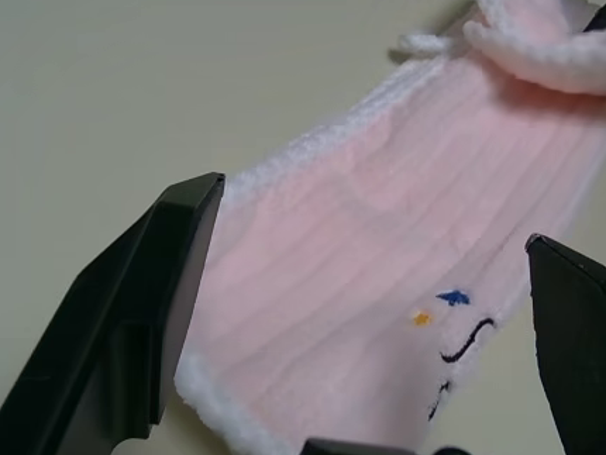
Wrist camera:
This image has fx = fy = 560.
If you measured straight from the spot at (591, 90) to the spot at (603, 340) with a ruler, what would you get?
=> 24 cm
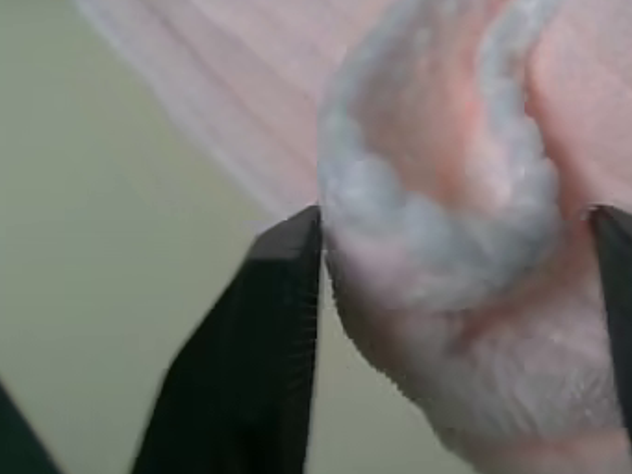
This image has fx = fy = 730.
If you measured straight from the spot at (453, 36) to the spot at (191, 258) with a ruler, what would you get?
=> 12 cm
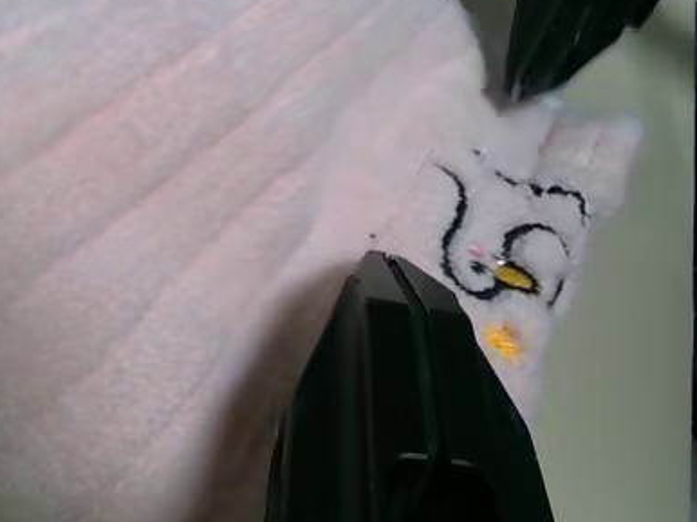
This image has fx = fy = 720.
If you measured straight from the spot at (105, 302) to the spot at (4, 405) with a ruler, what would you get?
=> 2 cm
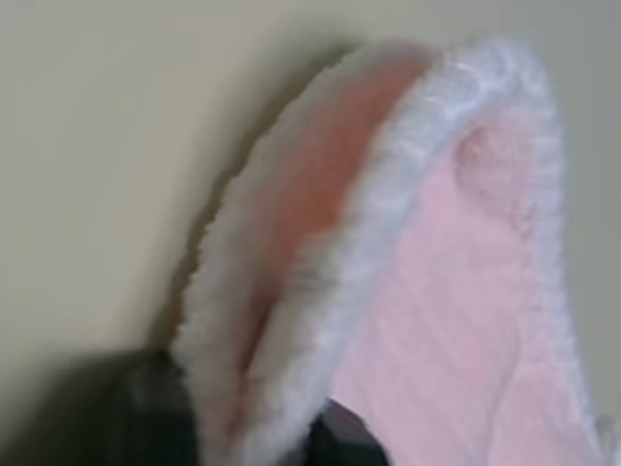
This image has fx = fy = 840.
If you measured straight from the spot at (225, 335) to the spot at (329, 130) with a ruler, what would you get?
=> 4 cm
